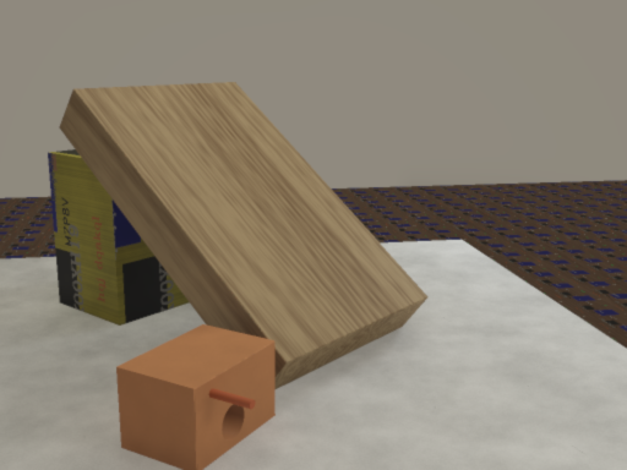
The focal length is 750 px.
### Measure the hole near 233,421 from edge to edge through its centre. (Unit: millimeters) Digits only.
21

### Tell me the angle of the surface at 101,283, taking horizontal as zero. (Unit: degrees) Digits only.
90

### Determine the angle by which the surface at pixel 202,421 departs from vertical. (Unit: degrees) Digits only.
0

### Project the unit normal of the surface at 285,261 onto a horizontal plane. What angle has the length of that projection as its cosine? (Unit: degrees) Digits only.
53

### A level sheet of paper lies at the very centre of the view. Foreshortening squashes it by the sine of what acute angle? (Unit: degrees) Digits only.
14

